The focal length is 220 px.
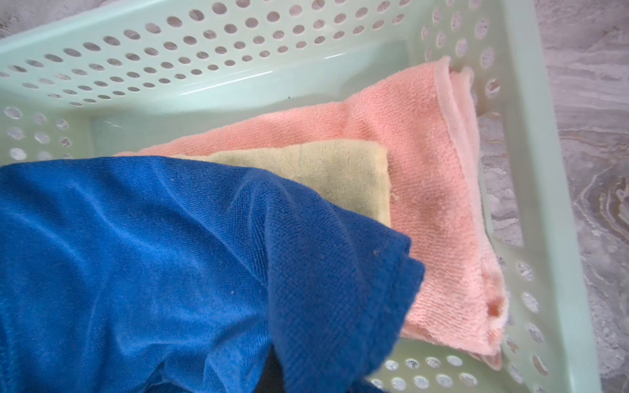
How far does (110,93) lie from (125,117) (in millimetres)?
27

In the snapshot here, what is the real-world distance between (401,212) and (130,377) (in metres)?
0.21

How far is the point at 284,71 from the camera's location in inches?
7.57

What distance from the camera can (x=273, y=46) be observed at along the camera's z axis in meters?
0.17

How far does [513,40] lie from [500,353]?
0.17 meters

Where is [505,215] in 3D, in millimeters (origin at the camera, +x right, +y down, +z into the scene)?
(162, 17, 173)

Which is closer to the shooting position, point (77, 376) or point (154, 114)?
point (77, 376)

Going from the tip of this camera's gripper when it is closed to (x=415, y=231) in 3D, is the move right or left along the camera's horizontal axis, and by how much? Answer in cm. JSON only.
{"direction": "right", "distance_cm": 7.2}

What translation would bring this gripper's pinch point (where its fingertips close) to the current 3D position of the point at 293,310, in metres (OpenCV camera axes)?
(-0.002, -0.015, -0.023)

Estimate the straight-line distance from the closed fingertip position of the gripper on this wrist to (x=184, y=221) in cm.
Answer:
8.2

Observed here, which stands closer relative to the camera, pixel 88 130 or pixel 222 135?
pixel 222 135

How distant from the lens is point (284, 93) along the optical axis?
193mm

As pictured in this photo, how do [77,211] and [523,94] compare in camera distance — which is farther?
[77,211]

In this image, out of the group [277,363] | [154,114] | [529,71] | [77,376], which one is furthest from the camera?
[154,114]

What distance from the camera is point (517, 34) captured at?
0.11 metres

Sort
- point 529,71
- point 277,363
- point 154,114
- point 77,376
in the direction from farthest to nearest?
point 154,114
point 77,376
point 529,71
point 277,363

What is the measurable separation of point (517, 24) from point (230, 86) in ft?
0.63

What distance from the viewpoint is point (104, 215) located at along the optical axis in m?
0.14

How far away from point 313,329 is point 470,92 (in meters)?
0.15

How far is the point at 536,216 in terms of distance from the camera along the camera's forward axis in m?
0.10

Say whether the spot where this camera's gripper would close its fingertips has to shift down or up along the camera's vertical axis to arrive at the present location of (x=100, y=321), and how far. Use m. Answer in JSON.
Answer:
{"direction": "down", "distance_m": 0.029}

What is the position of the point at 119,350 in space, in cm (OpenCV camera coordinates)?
(-12.1, 9.9, 14.6)

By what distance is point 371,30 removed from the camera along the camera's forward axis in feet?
0.55

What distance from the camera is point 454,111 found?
0.12 m

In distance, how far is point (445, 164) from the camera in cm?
12.4

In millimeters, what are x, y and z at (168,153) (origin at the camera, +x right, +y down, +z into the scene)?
(-111, -31, 184)

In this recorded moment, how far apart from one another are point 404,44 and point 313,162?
0.416 feet
